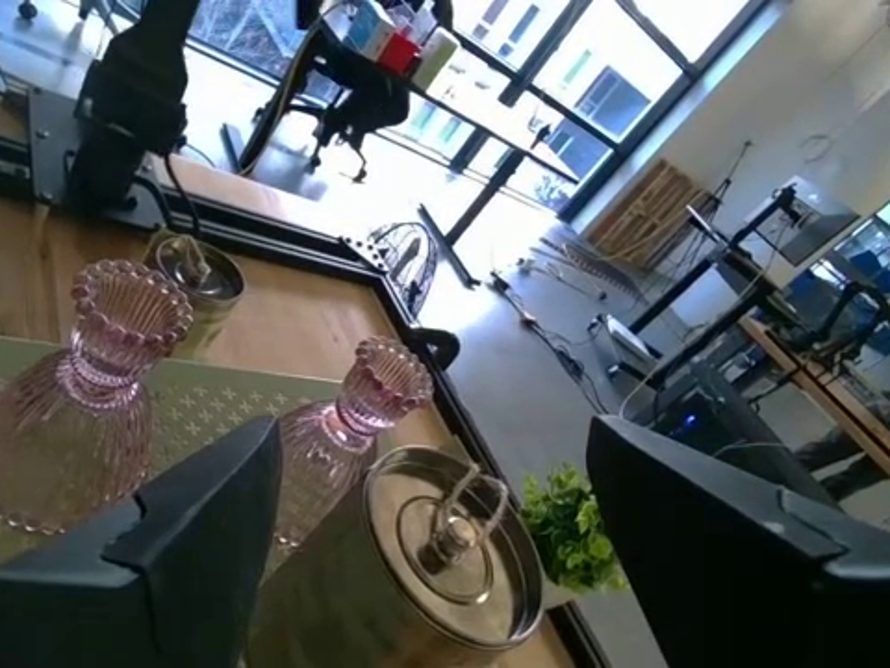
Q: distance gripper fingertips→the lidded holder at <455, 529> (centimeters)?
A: Roughly 10.9 centimeters.
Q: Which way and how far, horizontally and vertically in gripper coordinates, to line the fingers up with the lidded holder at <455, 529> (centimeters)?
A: Right by 1.1 centimeters, down by 8.0 centimeters.
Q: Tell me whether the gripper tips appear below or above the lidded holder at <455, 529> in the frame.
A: Above.
